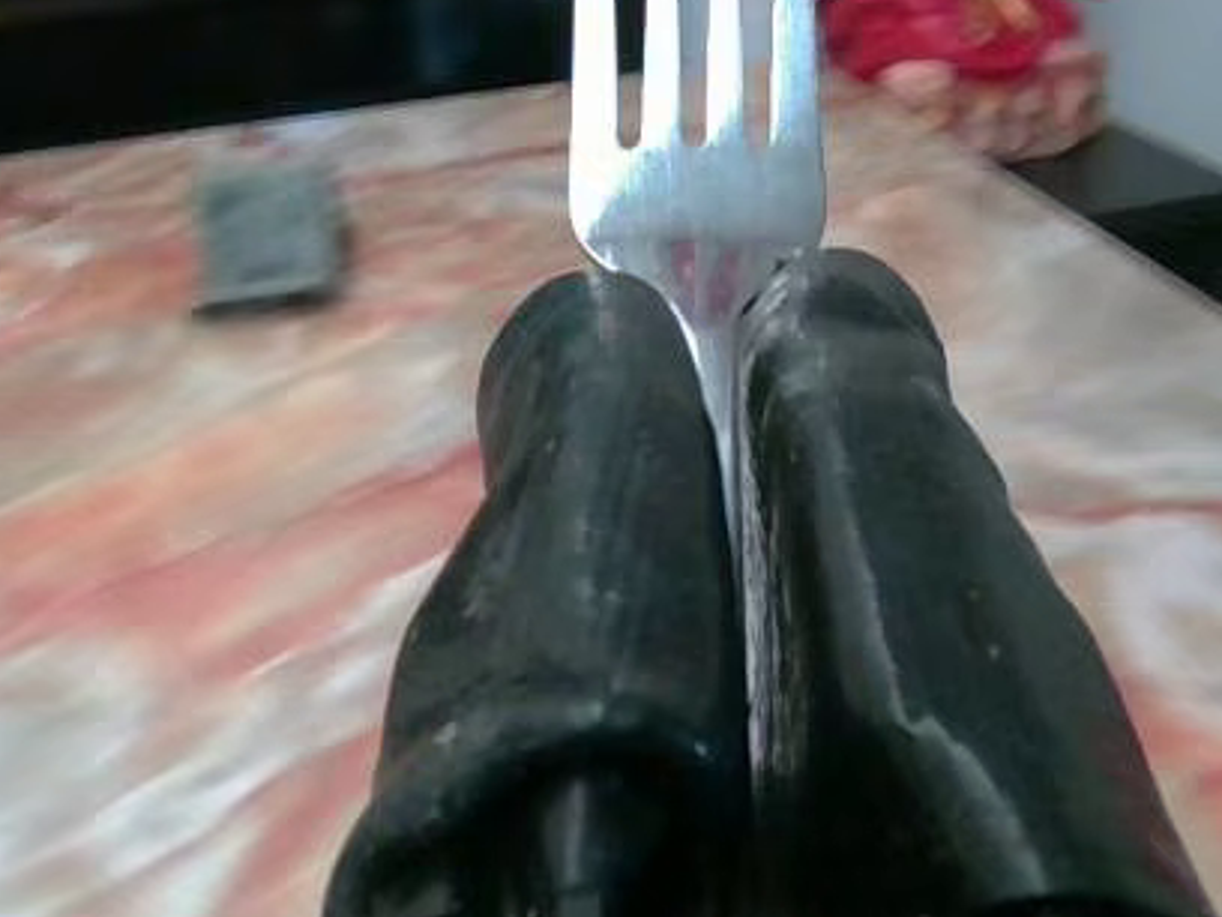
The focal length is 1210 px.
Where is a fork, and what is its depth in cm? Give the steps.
Position in the image: (687, 211)
Endpoints: (570, 148), (819, 148)
Size in the image = 819 − 570 = 249 px
Real size ≈ 2.3 cm
Distance from the camera = focal length × real size ÷ size in the image = 1210 × 2.3 ÷ 249 = 11.2 cm
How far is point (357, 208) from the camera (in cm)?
62.5
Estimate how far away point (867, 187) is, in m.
0.60
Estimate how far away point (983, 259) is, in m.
0.51
